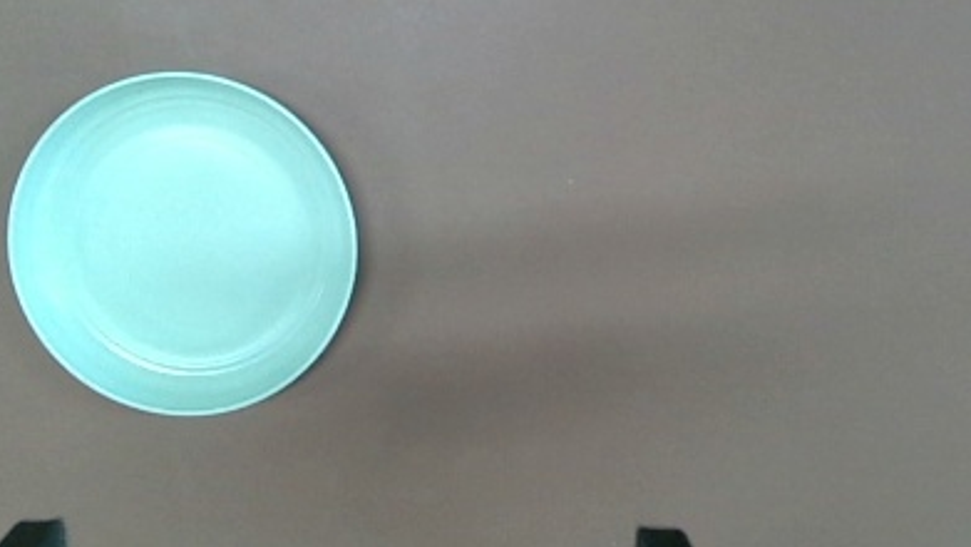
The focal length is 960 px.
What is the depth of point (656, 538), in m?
0.14
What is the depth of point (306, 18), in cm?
54.9
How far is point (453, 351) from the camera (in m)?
0.57
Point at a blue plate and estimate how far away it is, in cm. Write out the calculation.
Location: (182, 225)
Edges: (8, 243), (356, 243)
Span in the image = 356 − 8 = 348 px
Actual span ≈ 19.8 cm
Distance from the camera = focal length × actual span ÷ span in the image = 960 × 19.8 ÷ 348 = 54.6 cm
